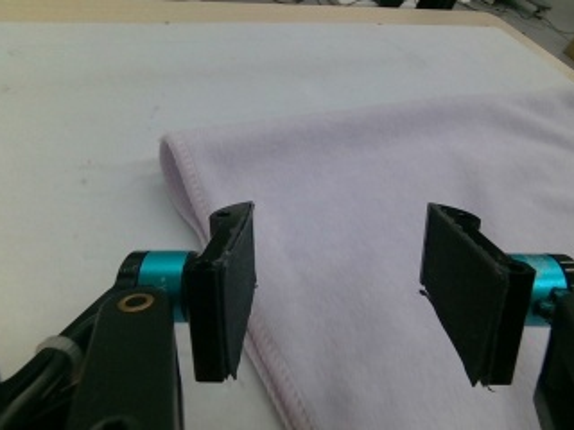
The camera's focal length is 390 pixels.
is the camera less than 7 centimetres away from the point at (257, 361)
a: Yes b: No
b
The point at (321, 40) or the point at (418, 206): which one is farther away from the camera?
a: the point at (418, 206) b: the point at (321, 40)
b
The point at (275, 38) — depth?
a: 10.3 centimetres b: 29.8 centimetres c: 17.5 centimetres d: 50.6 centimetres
b
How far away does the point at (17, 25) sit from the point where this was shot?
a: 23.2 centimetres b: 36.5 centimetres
a
